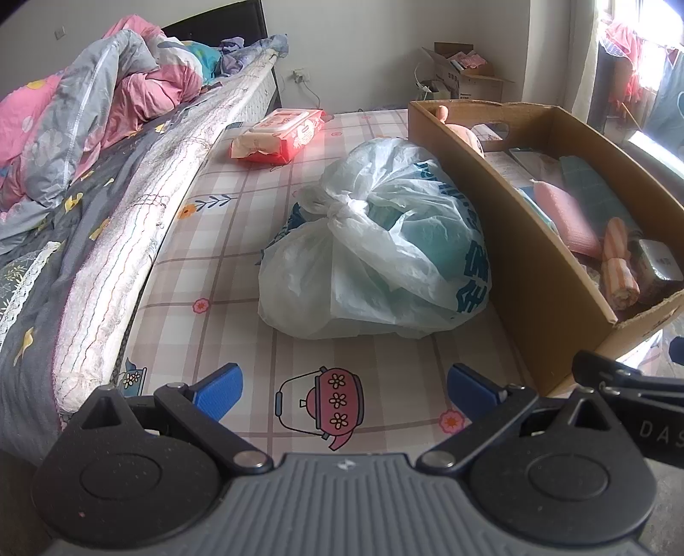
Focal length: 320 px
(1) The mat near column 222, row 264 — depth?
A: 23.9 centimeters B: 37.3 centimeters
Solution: B: 37.3 centimeters
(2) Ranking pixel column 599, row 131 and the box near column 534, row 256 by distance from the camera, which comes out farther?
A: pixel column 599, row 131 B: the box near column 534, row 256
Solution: A: pixel column 599, row 131
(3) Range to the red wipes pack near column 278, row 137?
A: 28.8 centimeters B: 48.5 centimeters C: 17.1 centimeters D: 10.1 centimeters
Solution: B: 48.5 centimeters
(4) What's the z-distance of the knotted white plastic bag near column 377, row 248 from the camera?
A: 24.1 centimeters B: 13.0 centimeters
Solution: A: 24.1 centimeters
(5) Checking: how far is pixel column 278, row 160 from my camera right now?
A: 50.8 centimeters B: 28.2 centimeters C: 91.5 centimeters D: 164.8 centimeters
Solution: A: 50.8 centimeters
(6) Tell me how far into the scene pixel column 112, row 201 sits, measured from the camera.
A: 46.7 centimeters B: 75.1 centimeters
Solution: A: 46.7 centimeters
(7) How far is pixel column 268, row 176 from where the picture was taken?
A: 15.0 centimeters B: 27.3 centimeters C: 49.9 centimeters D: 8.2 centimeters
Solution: C: 49.9 centimeters
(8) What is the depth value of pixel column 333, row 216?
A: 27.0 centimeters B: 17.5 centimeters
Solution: A: 27.0 centimeters
